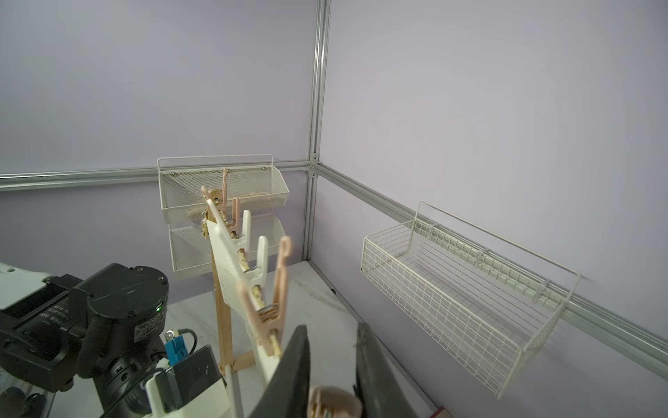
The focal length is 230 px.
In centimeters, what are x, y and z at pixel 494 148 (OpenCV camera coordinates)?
(28.1, -8.9, 39.9)

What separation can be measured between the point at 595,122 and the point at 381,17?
0.467m

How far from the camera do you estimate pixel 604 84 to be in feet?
0.954

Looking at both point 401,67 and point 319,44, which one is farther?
point 319,44

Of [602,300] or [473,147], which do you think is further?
[473,147]

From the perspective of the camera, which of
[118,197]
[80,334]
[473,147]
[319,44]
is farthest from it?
[319,44]

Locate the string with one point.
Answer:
(242, 258)

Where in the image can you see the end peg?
[334, 401]

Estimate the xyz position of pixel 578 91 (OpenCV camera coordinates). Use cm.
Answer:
(33.0, -14.0, 31.0)

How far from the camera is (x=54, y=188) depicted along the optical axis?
21.53 inches

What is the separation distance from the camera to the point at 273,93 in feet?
2.453

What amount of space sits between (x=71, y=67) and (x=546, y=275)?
97.9 cm

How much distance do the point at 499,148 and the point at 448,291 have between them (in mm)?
281

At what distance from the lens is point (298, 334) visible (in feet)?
0.287

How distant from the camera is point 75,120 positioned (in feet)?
1.747

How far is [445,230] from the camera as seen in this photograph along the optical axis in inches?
19.16

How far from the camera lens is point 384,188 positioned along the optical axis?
62.9cm

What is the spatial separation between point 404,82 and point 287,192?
41.3 cm

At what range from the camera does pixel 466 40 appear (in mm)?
414
